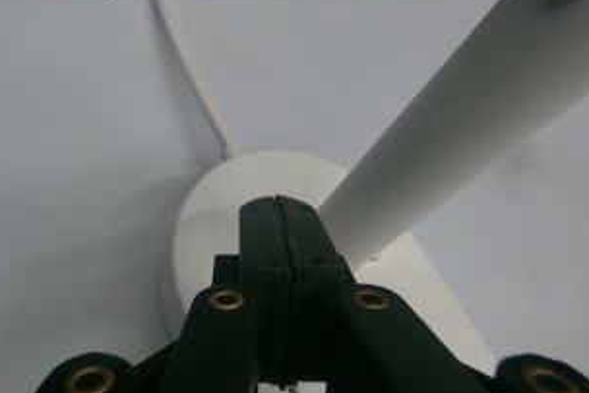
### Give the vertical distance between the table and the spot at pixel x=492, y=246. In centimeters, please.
0.0 cm

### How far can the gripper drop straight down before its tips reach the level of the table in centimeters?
6.1 cm

